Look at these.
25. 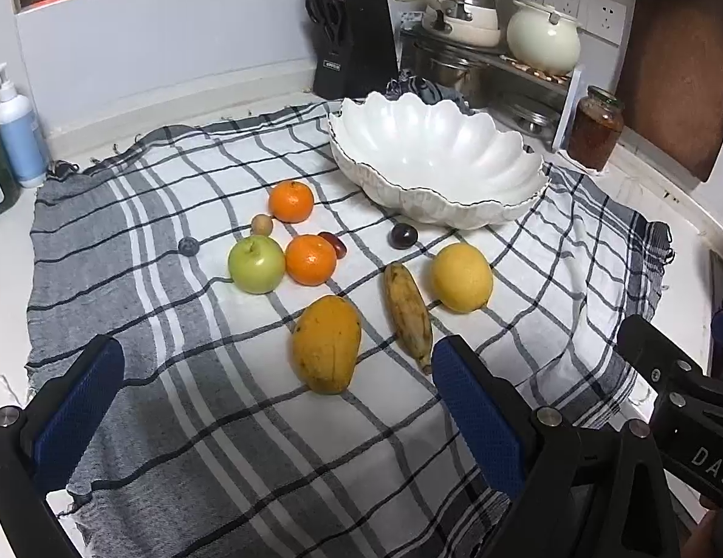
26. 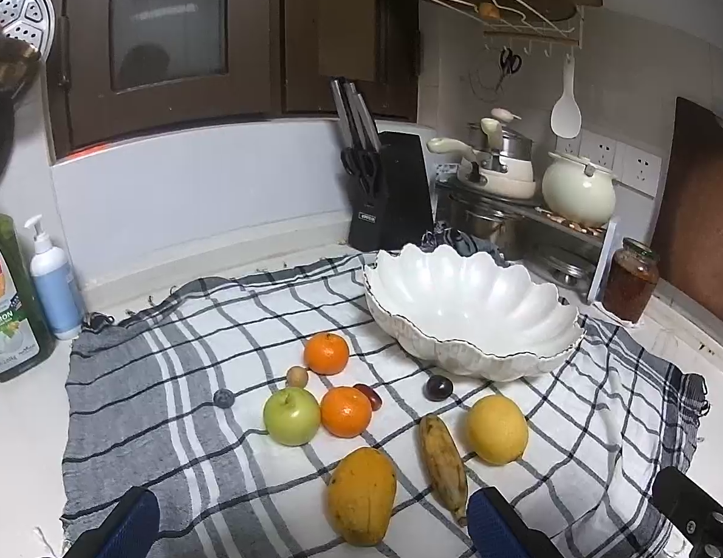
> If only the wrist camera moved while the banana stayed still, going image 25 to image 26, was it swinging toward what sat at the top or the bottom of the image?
the top
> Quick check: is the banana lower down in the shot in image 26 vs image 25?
yes
